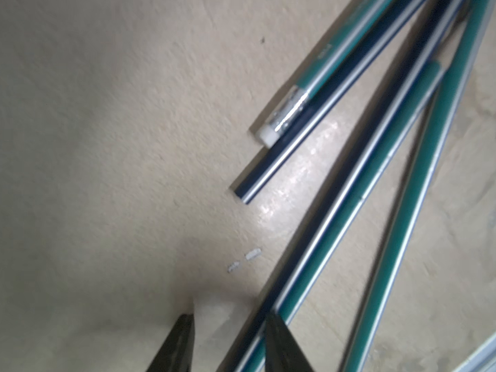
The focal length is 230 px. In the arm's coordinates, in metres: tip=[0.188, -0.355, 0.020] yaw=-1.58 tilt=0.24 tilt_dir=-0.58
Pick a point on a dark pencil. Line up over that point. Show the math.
Dark pencil: at (318, 230)
Going straight down, the gripper lands at: (234, 322)
Error right in the picture ≈ 0.033 m
Error up in the picture ≈ 0.038 m
Picture right, in the arm's axes = (cos(yaw), sin(yaw)) = (cos(-1.58), sin(-1.58)) = (-0.009, -1.000)
Picture up, in the arm's axes = (-sin(yaw), cos(yaw)) = (1.000, -0.009)
Move = error right * picture right + error up * picture up = 0.033 * (-0.009, -1.000) + 0.038 * (1.000, -0.009) = (0.038, -0.033) m
New position = tip + move = (0.188, -0.355) + (0.038, -0.033) = (0.226, -0.388) m
Distance to move = sqrt(0.038^2 + (-0.033)^2) = 0.050 m
Already lined up (within 0.02 m)? 0.050 >= 0.02, so no
